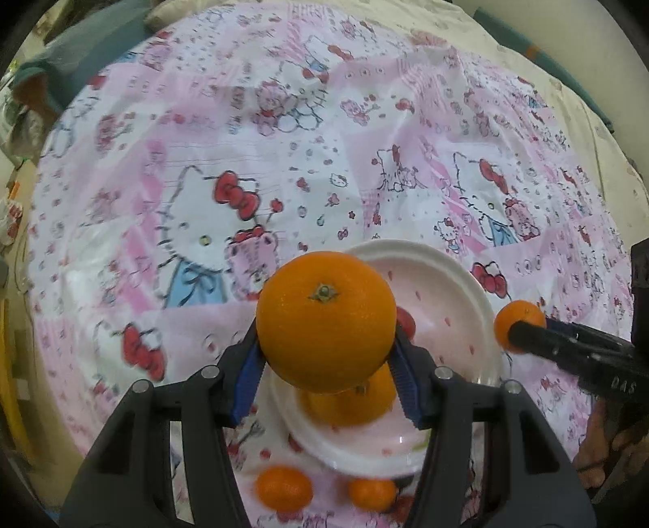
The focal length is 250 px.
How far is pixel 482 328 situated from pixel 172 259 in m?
0.28

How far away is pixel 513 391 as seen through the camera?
5.5 centimetres

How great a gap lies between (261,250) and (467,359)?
20.9cm

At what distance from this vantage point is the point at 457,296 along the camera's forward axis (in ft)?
0.68

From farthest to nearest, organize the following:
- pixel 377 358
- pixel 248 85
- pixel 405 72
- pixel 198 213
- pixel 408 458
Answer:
pixel 405 72 → pixel 248 85 → pixel 198 213 → pixel 408 458 → pixel 377 358

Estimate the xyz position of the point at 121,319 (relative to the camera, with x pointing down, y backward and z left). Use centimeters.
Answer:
(4.7, -14.5, 16.3)

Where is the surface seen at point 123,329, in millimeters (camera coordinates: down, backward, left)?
(54, -144, 160)

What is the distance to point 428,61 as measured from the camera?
0.30 m

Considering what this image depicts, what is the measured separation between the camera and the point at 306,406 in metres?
0.16

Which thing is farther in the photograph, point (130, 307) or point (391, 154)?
point (391, 154)

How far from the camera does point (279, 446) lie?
0.496ft

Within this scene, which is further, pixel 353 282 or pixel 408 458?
pixel 408 458

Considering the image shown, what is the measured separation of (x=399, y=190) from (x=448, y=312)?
13.2cm

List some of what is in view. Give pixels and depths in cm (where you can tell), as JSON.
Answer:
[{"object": "Hello Kitty cloth", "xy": [284, 163], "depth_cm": 22.9}, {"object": "red tomato", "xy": [407, 323]}]

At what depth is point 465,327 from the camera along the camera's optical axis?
20.4 centimetres

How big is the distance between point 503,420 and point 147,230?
25.5 centimetres

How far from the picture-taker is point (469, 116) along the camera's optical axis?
28.7 cm

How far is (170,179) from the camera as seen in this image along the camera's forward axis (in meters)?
0.20
